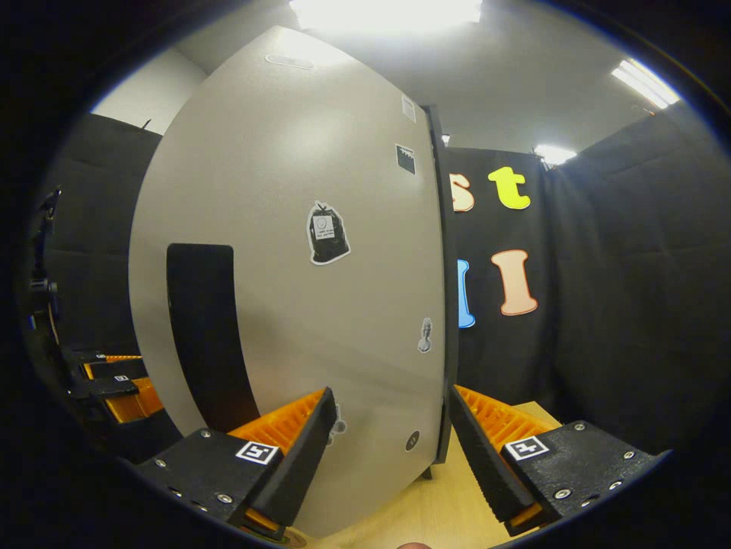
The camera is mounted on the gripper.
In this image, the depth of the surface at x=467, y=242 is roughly 0.960 metres.
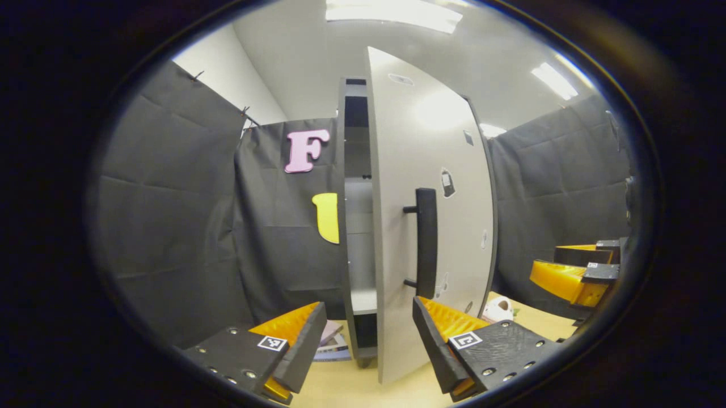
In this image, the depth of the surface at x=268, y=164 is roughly 0.965 metres.
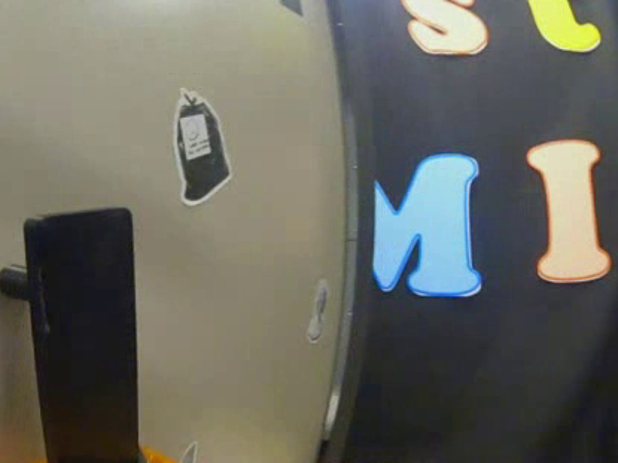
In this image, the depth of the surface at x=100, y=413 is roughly 0.102 metres.
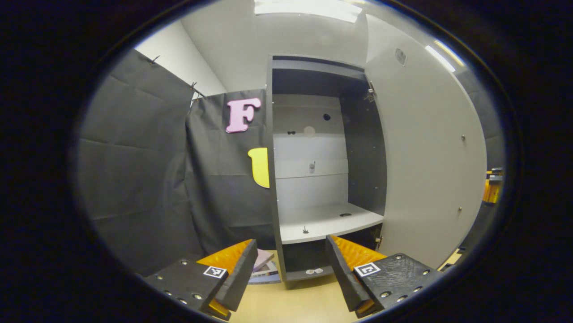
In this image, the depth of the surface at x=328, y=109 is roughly 0.805 metres.
